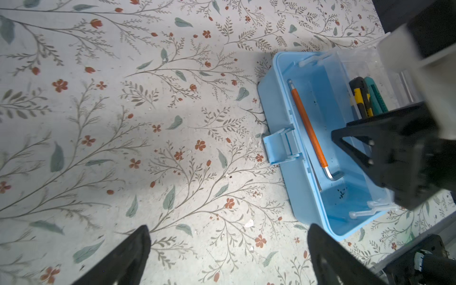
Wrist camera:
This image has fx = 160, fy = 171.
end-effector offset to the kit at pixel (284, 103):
Right: 8.5 cm, up: 3.0 cm, forward: 17.1 cm.
